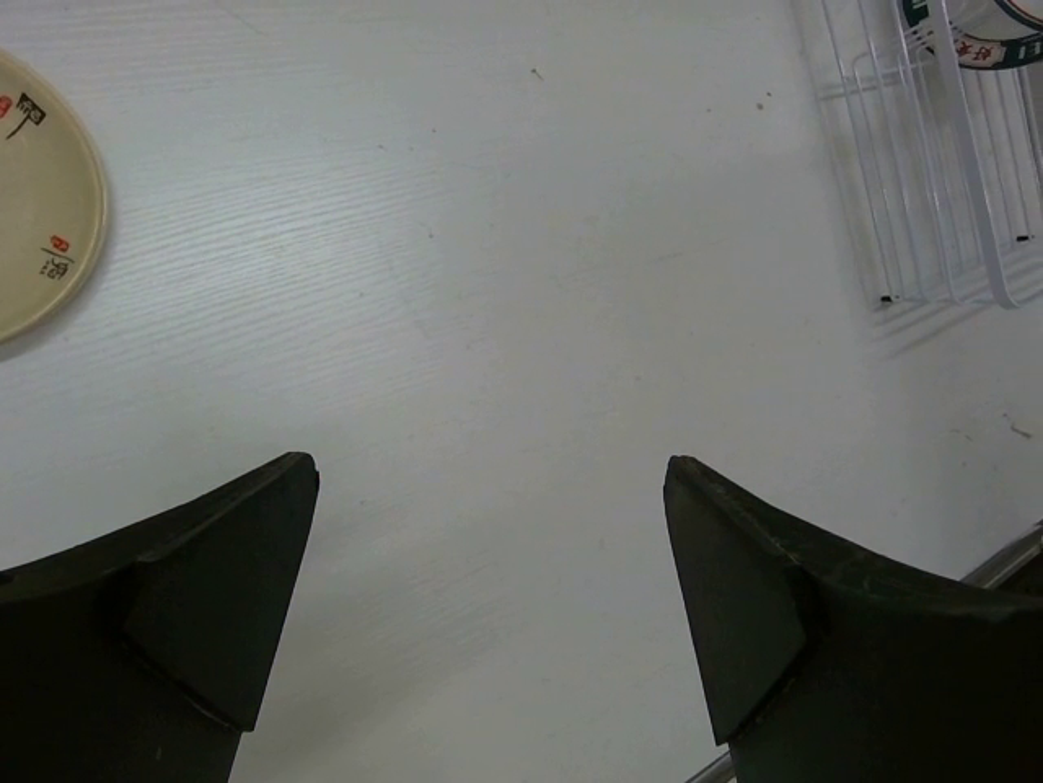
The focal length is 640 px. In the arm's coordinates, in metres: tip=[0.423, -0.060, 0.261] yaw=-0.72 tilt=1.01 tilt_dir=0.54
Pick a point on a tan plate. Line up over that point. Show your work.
Tan plate: pixel (52, 180)
Going straight down, the gripper lands at: (319, 445)
Offset right in the image ≈ -0.134 m
Offset up in the image ≈ 0.133 m
Image right, in the arm's axes = (cos(yaw), sin(yaw)) = (cos(-0.72), sin(-0.72)) = (0.752, -0.659)
Image up, in the arm's axes = (-sin(yaw), cos(yaw)) = (0.659, 0.752)
Move = offset right × image right + offset up × image up = -0.134 × (0.752, -0.659) + 0.133 × (0.659, 0.752) = (-0.013, 0.188) m
New position = tip + move = (0.423, -0.060) + (-0.013, 0.188) = (0.410, 0.128) m
Distance to move = √((-0.013)² + 0.188²) = 0.188 m
Lined up before the move (within 0.02 m)? 0.188 ≥ 0.02, so no
